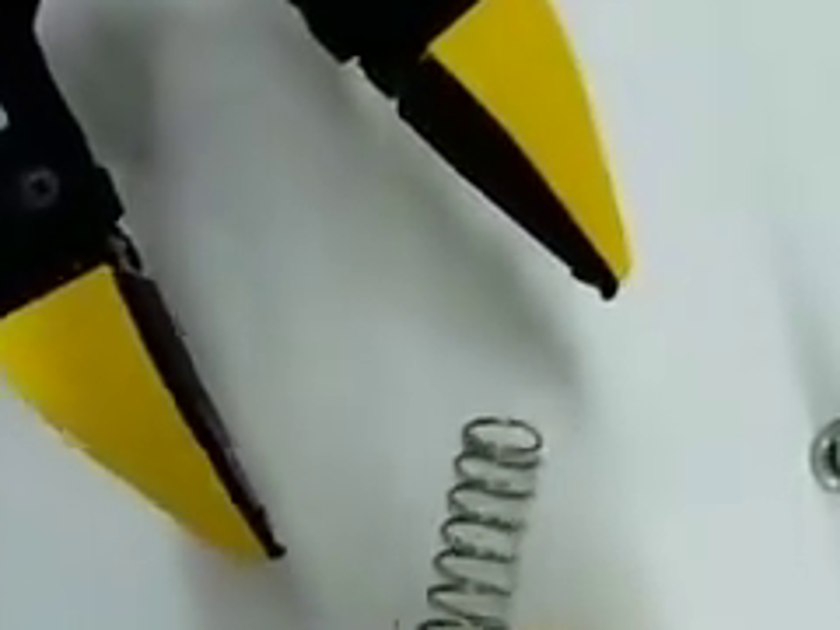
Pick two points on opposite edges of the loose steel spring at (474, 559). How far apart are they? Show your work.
Real size: about 1.6 cm
Edge pixels: (436, 550), (517, 570)
Apparent size = sqrt((517 - 436)^2 + (570 - 550)^2) = 83 px
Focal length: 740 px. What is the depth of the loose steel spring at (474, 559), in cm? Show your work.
Distance from the camera = focal length * real size / apparent size = 740 * 1.6 / 83 = 14.3 cm
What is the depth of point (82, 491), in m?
0.147
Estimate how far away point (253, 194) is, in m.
0.167
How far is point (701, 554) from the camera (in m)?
0.132
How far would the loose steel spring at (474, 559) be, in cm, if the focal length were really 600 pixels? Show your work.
Distance from the camera = focal length * real size / apparent size = 600 * 1.6 / 83 = 11.6 cm
